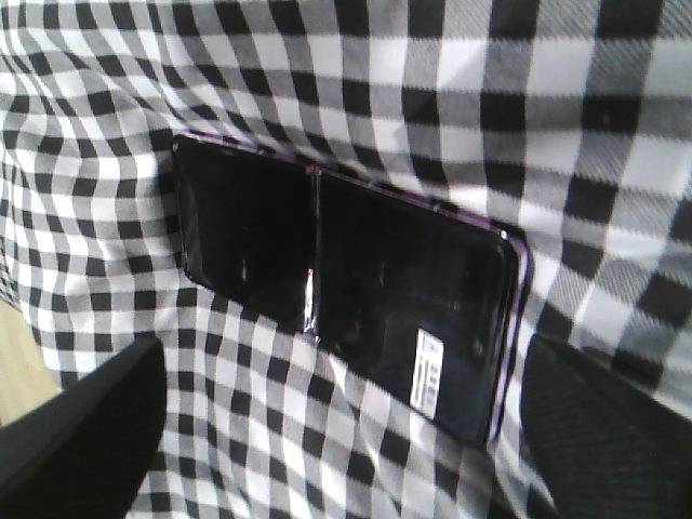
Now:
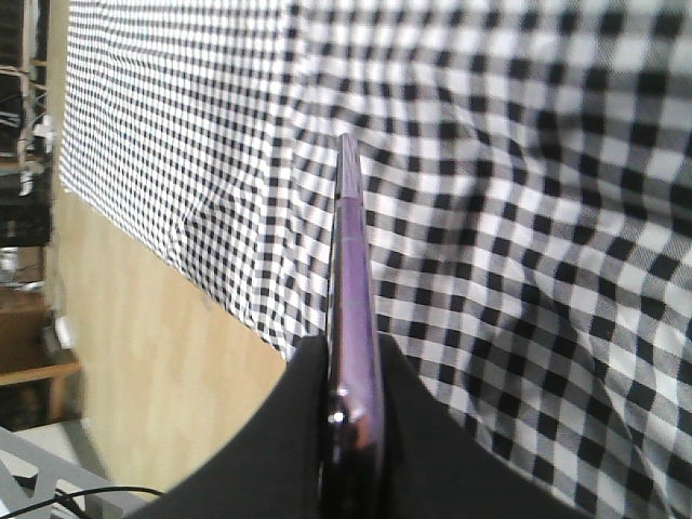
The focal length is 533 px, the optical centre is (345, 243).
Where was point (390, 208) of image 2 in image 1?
[71, 207]
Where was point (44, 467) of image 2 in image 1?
out of view
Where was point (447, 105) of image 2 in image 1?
[84, 71]
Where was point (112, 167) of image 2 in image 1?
out of view
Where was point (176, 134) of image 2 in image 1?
out of view
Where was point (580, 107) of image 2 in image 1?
[188, 55]
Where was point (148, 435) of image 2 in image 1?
hidden
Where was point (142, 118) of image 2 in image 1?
out of view
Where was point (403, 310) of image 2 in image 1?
[125, 321]
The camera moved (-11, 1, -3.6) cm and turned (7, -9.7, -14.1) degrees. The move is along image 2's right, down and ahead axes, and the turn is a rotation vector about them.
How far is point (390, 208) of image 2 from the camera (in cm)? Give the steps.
In image 1: (71, 207)
Lens distortion: small
Without the rotation = (71, 207) rotated by (-7, 9.7, 14.1) degrees = (185, 222)
Disparity in x = 185 − 390 = -205 px
Pixels from centre = 185 − 345 = -160 px
Depth = (focal length × move right − pixels from centre × move ahead) ÷ disparity = (533 × (-11) − (-160) × (-3.6)) ÷ (-205) = (-5863 − 576) ÷ (-205) = -6439 ÷ (-205) = 31.4 cm
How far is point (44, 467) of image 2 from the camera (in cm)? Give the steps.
In image 1: out of view, so can't triangulate
Depth by eye ≈ 58.4 cm
